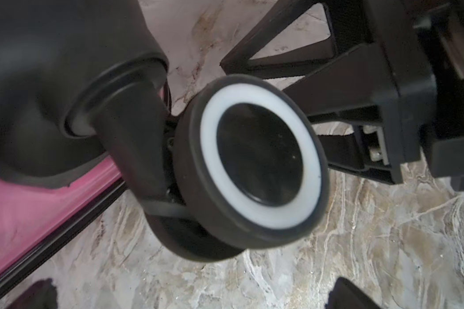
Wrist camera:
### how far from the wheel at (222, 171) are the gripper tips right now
3.9 centimetres

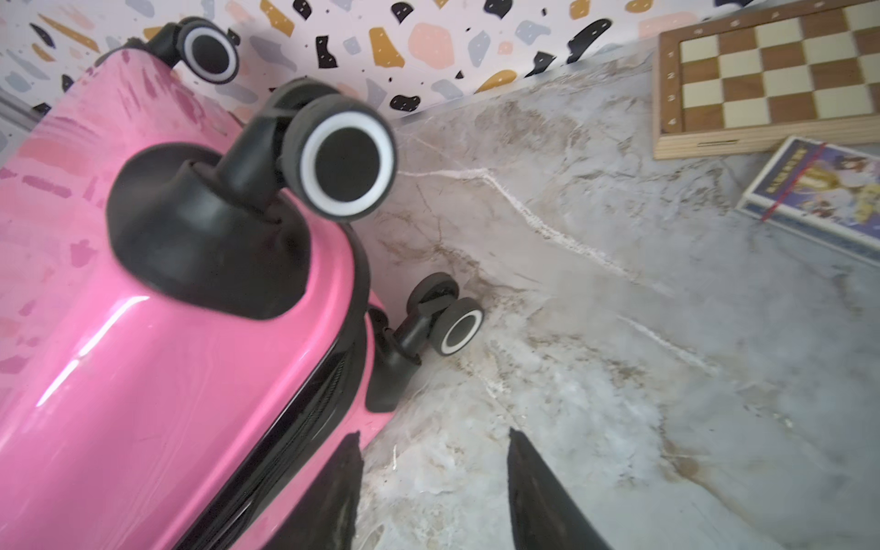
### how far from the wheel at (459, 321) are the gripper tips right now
16.1 centimetres

